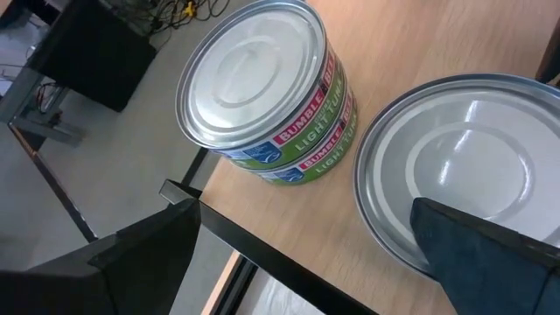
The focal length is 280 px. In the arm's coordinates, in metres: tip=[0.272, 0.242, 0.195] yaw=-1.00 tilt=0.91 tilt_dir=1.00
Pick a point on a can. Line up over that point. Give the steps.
Can: at (261, 88)
Going straight down, the gripper lands at: (349, 234)
Offset right in the image ≈ -0.012 m
Offset up in the image ≈ 0.050 m
Image right, in the arm's axes = (cos(yaw), sin(yaw)) = (cos(-1.00), sin(-1.00)) = (0.540, -0.841)
Image up, in the arm's axes = (-sin(yaw), cos(yaw)) = (0.841, 0.540)
Move = offset right × image right + offset up × image up = -0.012 × (0.540, -0.841) + 0.050 × (0.841, 0.540) = (0.036, 0.037) m
Target = tip + move = (0.272, 0.242) + (0.036, 0.037) = (0.308, 0.279) m
Distance to move = √(0.036² + 0.037²) = 0.052 m
Lined up before the move (within 0.02 m)? 0.052 ≥ 0.02, so no
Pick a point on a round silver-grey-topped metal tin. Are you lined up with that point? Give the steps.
Round silver-grey-topped metal tin: at (459, 147)
Going straight down, the gripper lands at: (349, 234)
Offset right in the image ≈ 0.056 m
Offset up in the image ≈ 0.021 m
Image right, in the arm's axes = (cos(yaw), sin(yaw)) = (cos(-1.00), sin(-1.00)) = (0.540, -0.841)
Image up, in the arm's axes = (-sin(yaw), cos(yaw)) = (0.841, 0.540)
Move = offset right × image right + offset up × image up = 0.056 × (0.540, -0.841) + 0.021 × (0.841, 0.540) = (0.048, -0.036) m
Target = tip + move = (0.272, 0.242) + (0.048, -0.036) = (0.320, 0.206) m
Distance to move = √(0.048² + (-0.036)²) = 0.060 m
Lined up (within 0.02 m)? 0.060 ≥ 0.02, so no
